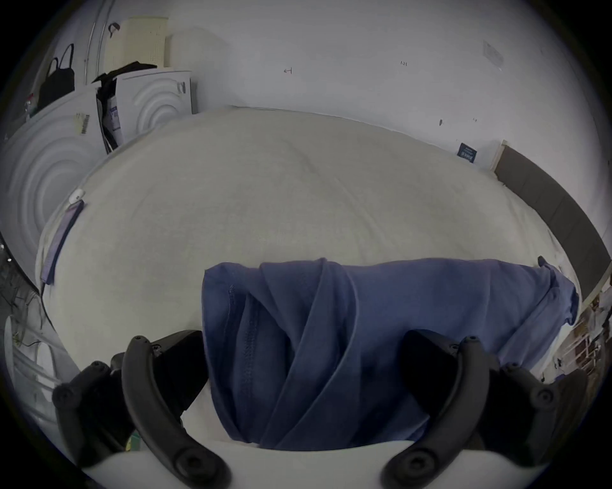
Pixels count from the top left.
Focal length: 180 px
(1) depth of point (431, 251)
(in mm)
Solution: Somewhere near 153 millimetres.
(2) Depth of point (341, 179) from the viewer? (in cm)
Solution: The depth is 22.4 centimetres.
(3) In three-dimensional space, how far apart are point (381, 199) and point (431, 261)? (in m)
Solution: ~0.110 metres
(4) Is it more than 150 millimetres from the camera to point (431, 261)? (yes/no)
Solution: no
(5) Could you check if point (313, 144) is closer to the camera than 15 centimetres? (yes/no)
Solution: no
